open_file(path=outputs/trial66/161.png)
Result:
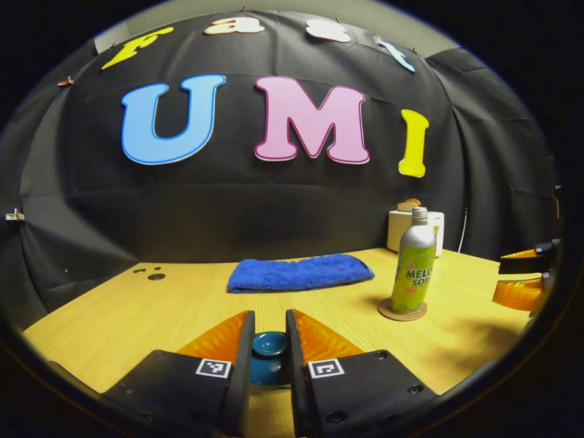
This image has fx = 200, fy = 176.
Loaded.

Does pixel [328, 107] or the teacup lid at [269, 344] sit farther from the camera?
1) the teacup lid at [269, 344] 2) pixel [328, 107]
2
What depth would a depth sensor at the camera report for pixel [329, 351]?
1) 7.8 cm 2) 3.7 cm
1
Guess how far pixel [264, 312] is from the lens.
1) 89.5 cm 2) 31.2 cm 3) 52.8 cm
2
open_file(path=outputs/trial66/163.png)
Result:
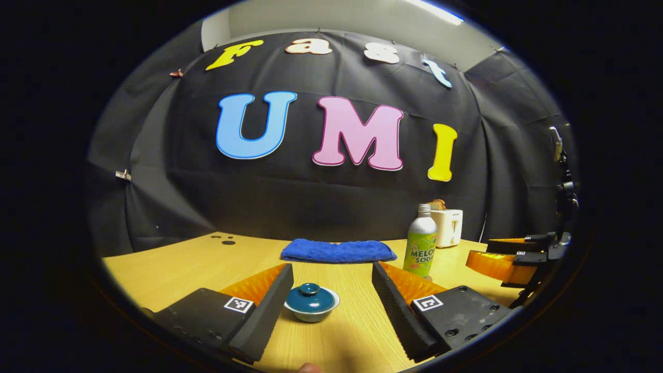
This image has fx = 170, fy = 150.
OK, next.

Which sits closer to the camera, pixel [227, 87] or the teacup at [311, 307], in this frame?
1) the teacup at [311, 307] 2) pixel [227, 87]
1
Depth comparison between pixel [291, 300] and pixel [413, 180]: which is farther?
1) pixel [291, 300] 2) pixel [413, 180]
2
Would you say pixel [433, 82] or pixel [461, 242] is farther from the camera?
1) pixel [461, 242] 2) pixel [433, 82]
2
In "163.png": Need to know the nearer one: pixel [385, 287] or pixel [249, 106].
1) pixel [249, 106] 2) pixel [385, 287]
2
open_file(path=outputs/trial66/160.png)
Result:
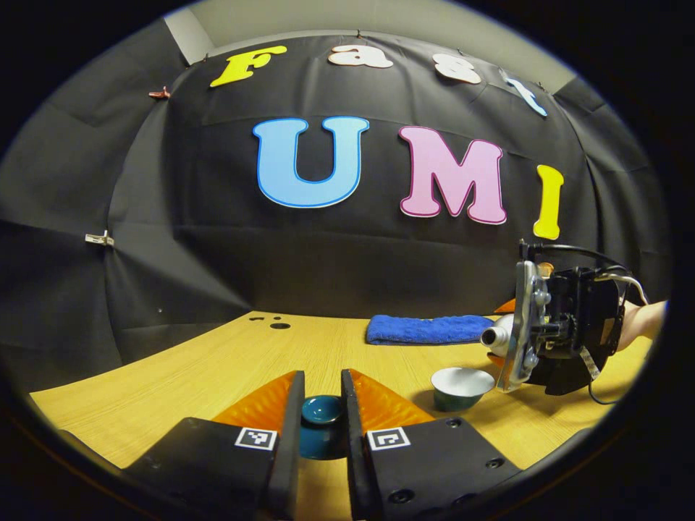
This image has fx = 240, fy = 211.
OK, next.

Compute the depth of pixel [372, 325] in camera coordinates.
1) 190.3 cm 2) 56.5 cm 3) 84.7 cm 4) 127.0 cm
2
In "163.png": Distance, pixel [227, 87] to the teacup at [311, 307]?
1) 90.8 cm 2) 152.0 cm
1
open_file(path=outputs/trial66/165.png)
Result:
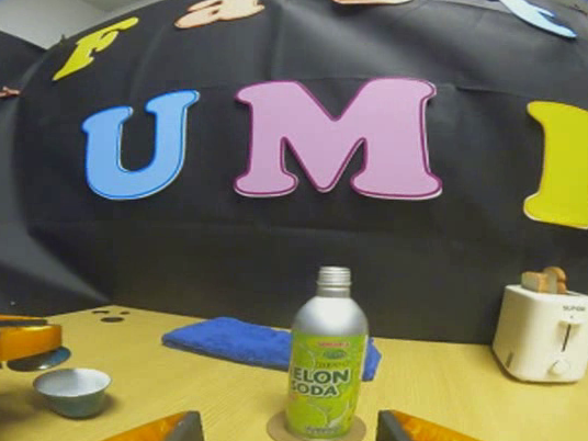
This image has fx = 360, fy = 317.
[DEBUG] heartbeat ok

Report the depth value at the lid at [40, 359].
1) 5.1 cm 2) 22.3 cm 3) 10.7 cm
2
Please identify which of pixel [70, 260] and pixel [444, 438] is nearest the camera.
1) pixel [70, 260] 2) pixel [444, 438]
2
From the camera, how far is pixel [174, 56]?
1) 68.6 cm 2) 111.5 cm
1
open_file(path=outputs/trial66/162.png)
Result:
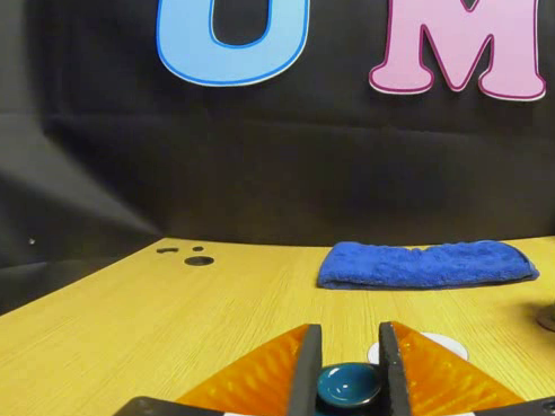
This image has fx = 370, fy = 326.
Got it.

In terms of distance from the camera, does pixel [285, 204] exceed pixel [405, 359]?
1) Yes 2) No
1
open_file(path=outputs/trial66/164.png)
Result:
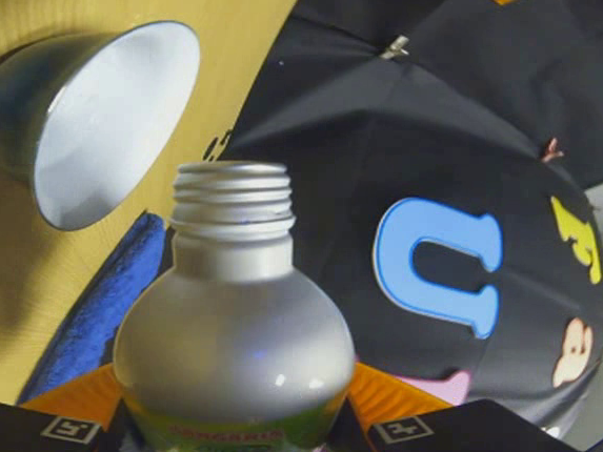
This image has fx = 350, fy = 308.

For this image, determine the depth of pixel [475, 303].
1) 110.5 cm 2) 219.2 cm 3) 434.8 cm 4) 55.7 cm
4
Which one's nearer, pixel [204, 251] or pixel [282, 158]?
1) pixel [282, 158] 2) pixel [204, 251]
2
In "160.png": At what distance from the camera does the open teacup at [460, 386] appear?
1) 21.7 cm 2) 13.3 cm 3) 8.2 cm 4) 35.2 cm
1
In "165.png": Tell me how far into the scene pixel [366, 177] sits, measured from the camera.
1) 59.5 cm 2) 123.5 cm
1
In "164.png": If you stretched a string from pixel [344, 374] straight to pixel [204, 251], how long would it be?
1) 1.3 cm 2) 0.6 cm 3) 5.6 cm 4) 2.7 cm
3
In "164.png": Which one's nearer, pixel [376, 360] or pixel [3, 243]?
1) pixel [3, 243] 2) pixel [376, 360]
1
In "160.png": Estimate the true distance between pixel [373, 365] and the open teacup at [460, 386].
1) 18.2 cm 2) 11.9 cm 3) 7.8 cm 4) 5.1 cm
1
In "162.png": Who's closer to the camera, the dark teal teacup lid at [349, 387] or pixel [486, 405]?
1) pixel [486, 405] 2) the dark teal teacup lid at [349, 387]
1
